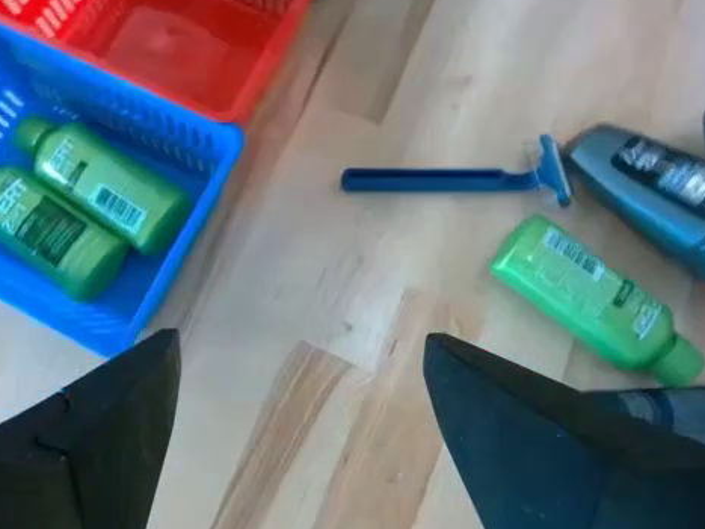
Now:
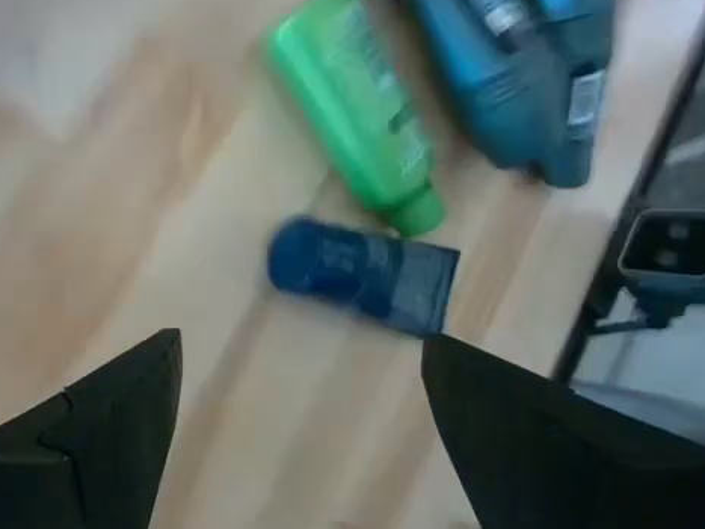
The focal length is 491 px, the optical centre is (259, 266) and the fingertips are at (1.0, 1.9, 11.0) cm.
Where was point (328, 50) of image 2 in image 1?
[542, 266]
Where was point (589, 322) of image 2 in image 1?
out of view
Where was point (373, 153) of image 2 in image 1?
[606, 326]
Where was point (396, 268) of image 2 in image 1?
[667, 415]
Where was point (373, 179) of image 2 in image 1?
[614, 346]
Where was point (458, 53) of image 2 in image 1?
[665, 225]
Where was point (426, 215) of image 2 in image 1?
[684, 366]
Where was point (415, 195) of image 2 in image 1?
[664, 349]
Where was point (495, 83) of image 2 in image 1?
out of view
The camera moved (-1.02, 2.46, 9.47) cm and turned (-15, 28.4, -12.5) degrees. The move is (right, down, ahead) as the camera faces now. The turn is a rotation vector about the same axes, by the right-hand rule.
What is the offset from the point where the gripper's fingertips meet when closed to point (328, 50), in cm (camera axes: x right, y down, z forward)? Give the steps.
Match in image 1: (542, 266)
Lens distortion: small
Without the rotation = (542, 266) rotated by (15, -28.4, 12.5) degrees = (283, 172)
Shift in y = 172 - 50 = 122 px
Pixels from centre = 172 - 266 = -94 px
Depth = (focal length * move down - pixels from centre * move ahead) / shift = (491 * 2.46 - (-94) * 9.47) / 122 = (1207.86 - (-890.18)) / 122 = 2098.04 / 122 = 17.2 cm
Right of the camera = (x - centre x) * depth / focal length = (328 - 259) * 17.2 / 491 = 2.4 cm
Down from the camera = (y - centre y) * depth / focal length = (50 - 266) * 17.2 / 491 = -7.6 cm
Offset = (right, down, depth) - fingertips = (2.4, -7.6, 17.2) - (1.0, 1.9, 11.0) = (1.4, -9.5, 6.2) cm
Between the fingers? no
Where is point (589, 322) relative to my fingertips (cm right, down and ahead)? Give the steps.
Match in image 1: out of view, so can't triangulate
Depth: about 29.1 cm
Right of the camera: about 19.8 cm
Down from the camera: about 3.4 cm
Offset = (right, down, depth) - fingertips = (19.8, 3.4, 29.1) - (1.0, 1.9, 11.0) = (18.8, 1.5, 18.1) cm
Between the fingers? no
